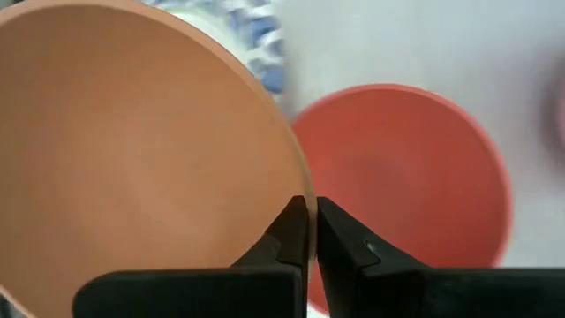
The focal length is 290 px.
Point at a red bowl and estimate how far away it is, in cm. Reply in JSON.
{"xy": [405, 177], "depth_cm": 21.6}
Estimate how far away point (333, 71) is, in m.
0.246
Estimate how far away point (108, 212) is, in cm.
13.7
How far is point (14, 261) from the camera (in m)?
0.119
